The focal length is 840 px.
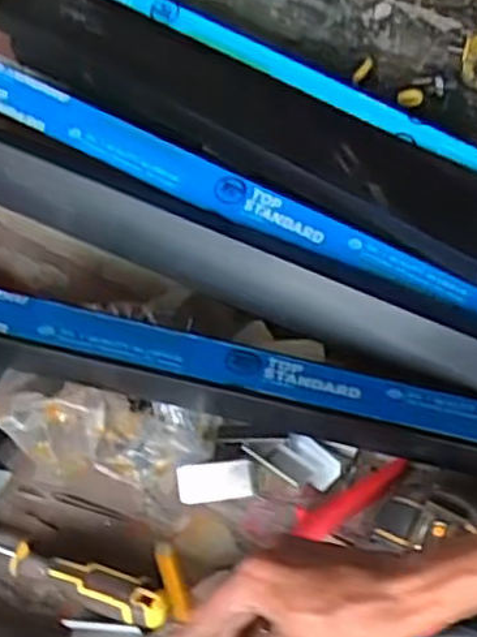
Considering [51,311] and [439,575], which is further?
[51,311]

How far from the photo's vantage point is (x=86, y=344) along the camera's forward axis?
1.881 feet

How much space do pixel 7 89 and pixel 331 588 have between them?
0.508 metres

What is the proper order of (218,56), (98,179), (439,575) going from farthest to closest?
(218,56) > (98,179) > (439,575)

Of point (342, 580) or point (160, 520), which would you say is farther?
point (160, 520)

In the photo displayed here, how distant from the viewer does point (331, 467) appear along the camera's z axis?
573 millimetres

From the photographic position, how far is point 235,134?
67.0 cm

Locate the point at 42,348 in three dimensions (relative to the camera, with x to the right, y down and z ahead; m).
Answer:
(-0.128, 0.022, 0.572)

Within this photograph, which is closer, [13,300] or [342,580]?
[342,580]

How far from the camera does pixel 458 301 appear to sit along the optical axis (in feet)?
2.013

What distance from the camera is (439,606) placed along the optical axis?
367 millimetres

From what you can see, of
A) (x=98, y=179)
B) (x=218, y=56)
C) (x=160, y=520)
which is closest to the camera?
(x=160, y=520)

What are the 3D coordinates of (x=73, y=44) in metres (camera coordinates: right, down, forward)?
(-0.128, -0.212, 0.727)

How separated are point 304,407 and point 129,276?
7.52 inches

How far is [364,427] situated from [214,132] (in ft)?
0.890

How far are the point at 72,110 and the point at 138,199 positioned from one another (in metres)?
0.108

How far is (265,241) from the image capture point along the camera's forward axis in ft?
2.043

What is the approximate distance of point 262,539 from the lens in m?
0.559

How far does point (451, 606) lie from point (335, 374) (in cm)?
22.4

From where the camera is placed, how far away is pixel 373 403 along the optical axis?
21.82 inches

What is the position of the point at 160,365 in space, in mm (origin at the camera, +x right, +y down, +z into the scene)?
(-51, 32, 565)

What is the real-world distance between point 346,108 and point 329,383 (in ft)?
0.839

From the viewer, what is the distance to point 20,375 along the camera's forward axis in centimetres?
58.5
